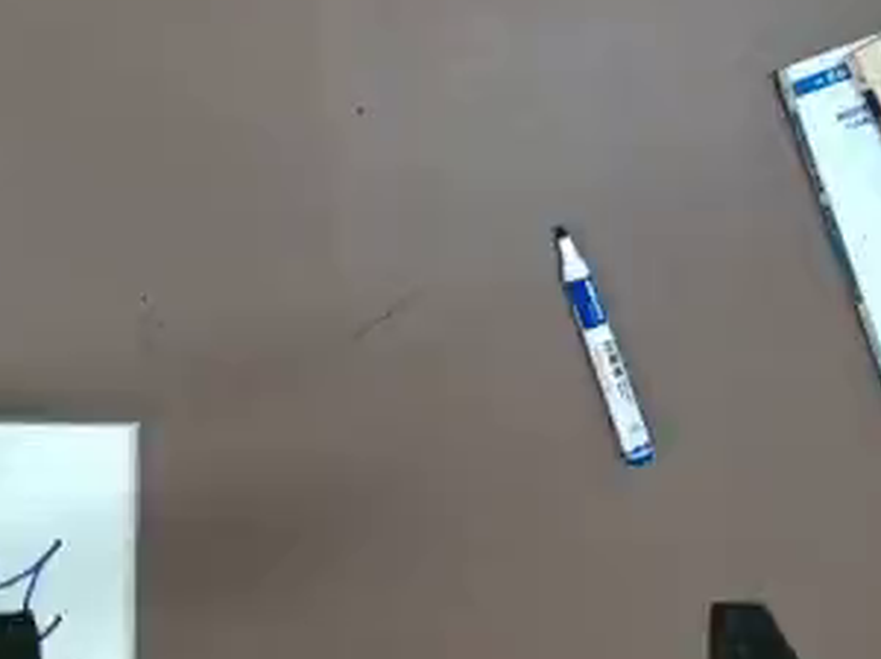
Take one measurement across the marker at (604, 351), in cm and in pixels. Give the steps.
Physical size ≈ 13.5 cm
Edges: (561, 228), (643, 463)
Size in pixels = √((643 - 561)² + (463 - 228)²) = 249 px
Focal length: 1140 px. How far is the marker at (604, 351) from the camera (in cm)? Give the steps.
Distance = focal length · physical size / size in pixels = 1140 · 13.5 / 249 = 61.8 cm
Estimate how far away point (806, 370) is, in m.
0.630
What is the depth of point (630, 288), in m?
0.627
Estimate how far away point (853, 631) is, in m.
0.631
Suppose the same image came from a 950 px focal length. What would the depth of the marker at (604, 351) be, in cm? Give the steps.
Distance = focal length · physical size / size in pixels = 950 · 13.5 / 249 = 51.5 cm
